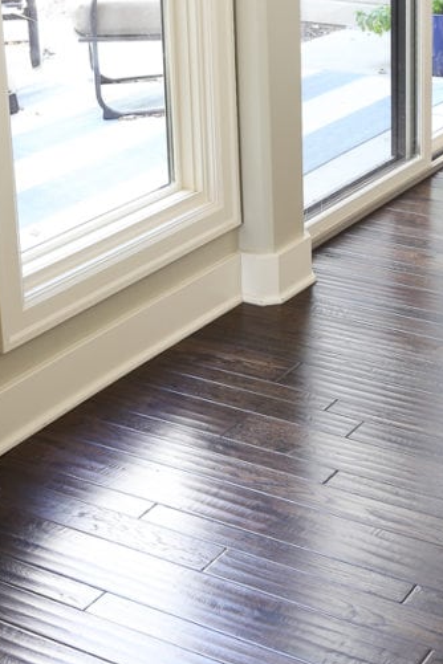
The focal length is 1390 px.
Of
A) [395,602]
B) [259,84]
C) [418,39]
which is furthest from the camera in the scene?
[418,39]

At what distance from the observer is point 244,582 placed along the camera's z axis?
263 centimetres

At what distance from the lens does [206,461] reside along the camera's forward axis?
10.0 ft

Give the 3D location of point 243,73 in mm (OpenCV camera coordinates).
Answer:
(59, -699, 3722)

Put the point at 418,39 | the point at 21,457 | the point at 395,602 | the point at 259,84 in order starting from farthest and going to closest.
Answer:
the point at 418,39 > the point at 259,84 > the point at 21,457 > the point at 395,602

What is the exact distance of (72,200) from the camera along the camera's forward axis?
11.1 ft

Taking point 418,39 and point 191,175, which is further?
point 418,39

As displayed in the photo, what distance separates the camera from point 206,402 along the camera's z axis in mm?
3336

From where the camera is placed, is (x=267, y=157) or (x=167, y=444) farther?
(x=267, y=157)

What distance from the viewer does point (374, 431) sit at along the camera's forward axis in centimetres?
317

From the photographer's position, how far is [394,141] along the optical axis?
190 inches

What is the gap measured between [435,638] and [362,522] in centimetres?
40

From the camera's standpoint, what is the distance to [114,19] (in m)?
3.45

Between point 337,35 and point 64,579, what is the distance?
92.0 inches

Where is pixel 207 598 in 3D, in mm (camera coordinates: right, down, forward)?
(-25, 485, 2585)

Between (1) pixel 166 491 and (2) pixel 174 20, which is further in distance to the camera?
(2) pixel 174 20

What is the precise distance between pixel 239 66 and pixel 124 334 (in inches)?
32.1

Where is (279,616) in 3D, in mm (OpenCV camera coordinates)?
(103, 506, 2525)

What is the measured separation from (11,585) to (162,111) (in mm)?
1503

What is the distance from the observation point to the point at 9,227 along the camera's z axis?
301cm

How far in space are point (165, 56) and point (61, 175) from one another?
0.51 metres

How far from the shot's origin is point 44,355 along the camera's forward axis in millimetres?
3232

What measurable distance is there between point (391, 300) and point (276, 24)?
831 millimetres
